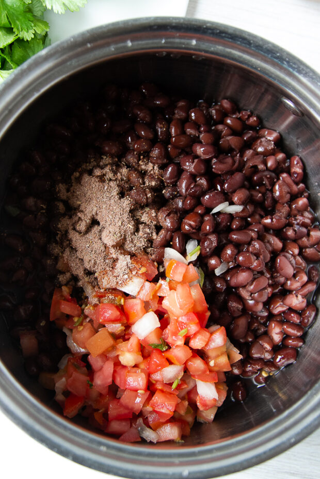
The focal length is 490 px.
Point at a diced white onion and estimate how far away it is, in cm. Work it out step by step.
Pixel: (145, 325)
Opposite edges: (134, 334), (156, 315)
Apparent span = sqrt((156 - 134)^2 + (334 - 315)^2) = 29 px
True span: about 1.4 cm
Distance = focal length * true span / apparent span = 490 * 1.4 / 29 = 23.7 cm
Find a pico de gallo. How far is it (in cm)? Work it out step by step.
Pixel: (142, 355)
Opposite edges: (60, 404), (209, 314)
Apparent span = sqrt((209 - 60)^2 + (404 - 314)^2) = 174 px
True span: about 8.8 cm
Distance = focal length * true span / apparent span = 490 * 8.8 / 174 = 24.8 cm
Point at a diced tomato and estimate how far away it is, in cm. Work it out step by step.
Pixel: (184, 298)
Opposite edges: (181, 284), (186, 313)
Apparent span = sqrt((186 - 181)^2 + (313 - 284)^2) = 29 px
True span: about 1.4 cm
Distance = focal length * true span / apparent span = 490 * 1.4 / 29 = 23.7 cm
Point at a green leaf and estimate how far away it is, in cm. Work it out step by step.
Pixel: (26, 49)
Opposite edges: (11, 57), (43, 39)
Apparent span = sqrt((43 - 11)^2 + (57 - 39)^2) = 37 px
True span: about 1.9 cm
Distance = focal length * true span / apparent span = 490 * 1.9 / 37 = 25.2 cm
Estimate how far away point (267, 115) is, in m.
0.268
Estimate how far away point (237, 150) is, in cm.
26.5
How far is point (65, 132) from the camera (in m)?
0.257
